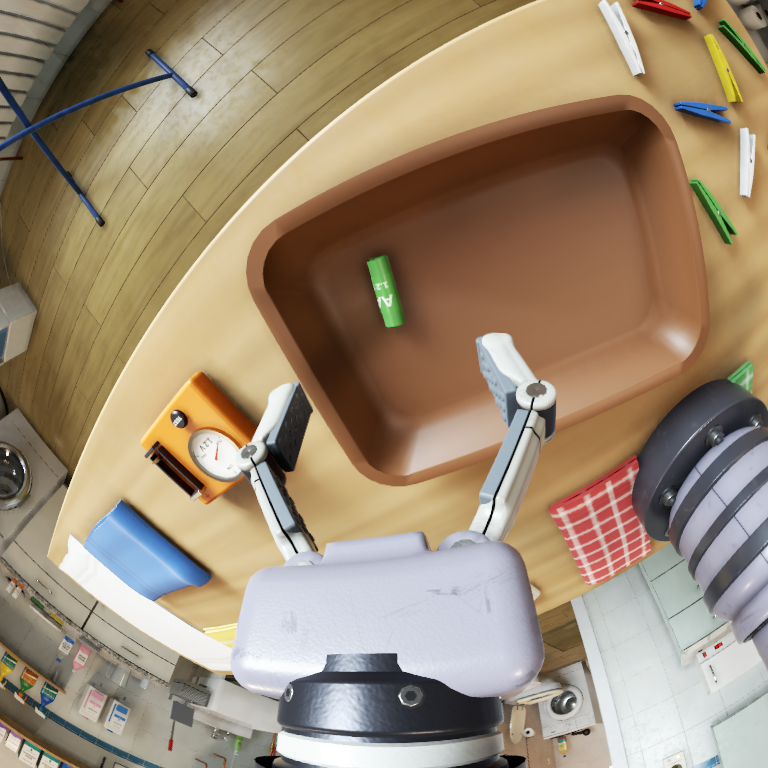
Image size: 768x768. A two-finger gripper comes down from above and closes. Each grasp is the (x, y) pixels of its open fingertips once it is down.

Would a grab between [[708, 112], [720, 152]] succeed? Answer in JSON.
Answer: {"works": false, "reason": "finger_hits_object"}

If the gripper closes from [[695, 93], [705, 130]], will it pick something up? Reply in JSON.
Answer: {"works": true}

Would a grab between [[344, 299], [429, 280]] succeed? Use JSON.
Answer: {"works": true}

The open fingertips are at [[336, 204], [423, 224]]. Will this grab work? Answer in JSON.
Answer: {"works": false, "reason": "misses"}

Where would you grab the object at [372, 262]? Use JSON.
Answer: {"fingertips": [[360, 296], [413, 284]]}

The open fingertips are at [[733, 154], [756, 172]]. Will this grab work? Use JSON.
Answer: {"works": true}

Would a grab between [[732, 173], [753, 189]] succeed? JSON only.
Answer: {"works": true}

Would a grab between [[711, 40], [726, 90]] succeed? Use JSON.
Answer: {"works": false, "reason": "too_narrow"}

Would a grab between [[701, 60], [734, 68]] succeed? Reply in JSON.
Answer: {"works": true}

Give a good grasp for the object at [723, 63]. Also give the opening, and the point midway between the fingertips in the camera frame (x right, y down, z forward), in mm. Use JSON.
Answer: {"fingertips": [[703, 30], [738, 110]], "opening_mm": 86, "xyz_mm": [316, -294, 111]}

